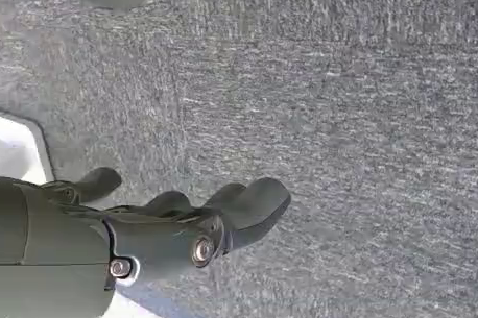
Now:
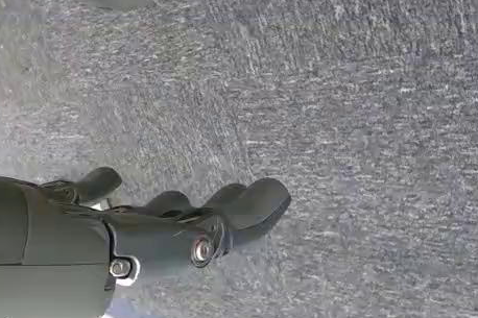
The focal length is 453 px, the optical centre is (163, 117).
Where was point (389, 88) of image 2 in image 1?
[318, 70]
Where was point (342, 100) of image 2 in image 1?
[275, 74]
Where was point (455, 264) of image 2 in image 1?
[344, 231]
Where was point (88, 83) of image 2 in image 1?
[36, 17]
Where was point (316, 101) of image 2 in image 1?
[252, 71]
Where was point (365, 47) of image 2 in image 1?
[303, 28]
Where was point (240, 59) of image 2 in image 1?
[188, 19]
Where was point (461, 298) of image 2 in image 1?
[344, 260]
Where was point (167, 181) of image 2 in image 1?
[103, 125]
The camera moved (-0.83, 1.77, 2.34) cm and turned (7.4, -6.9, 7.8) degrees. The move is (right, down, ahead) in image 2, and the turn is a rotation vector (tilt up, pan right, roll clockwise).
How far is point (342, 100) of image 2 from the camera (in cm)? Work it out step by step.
Same point in image 1: (275, 74)
Lens distortion: small
With the camera's turn undone = (275, 74) rotated by (-7.4, 6.9, -7.8) degrees = (331, 113)
Disparity in y = 113 - 100 = 13 px
Pixels from centre = 113 - 117 = -4 px
Depth = (focal length * move down - pixels from centre * move ahead) / disparity = (453 * 1.77 - (-4) * 2.34) / 13 = (801.81 - (-9.36)) / 13 = 811.17 / 13 = 62.4 cm
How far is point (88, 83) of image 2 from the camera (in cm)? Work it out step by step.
Same point in image 1: (36, 17)
Lens distortion: small
With the camera's turn undone = (36, 17) rotated by (-7.4, 6.9, -7.8) degrees = (87, 92)
Disparity in y = 92 - 83 = 9 px, too small to triangulate
Depth: about 102.2 cm
